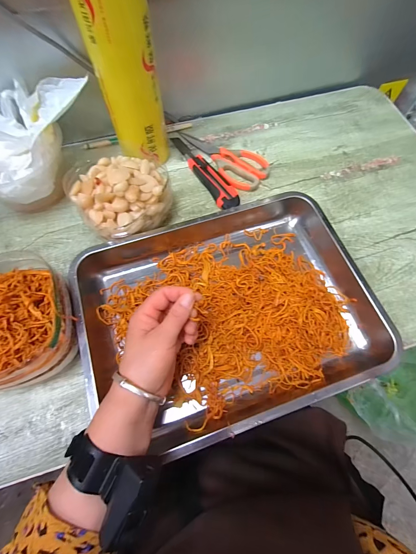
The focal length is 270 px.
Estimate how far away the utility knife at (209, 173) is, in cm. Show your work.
Edges: (179, 137), (231, 208)
Physical size across the line of sight ≈ 16.5 cm
Apparent size = sqrt((231 - 179)^2 + (208 - 137)^2) = 88 px
Depth = focal length * physical size / apparent size = 270 * 16.5 / 88 = 50.6 cm
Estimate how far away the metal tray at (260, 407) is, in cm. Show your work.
Edges: (88, 407), (374, 293)
Physical size across the line of sight ≈ 44.1 cm
Apparent size = sqrt((374 - 88)^2 + (407 - 293)^2) = 308 px
Depth = focal length * physical size / apparent size = 270 * 44.1 / 308 = 38.7 cm
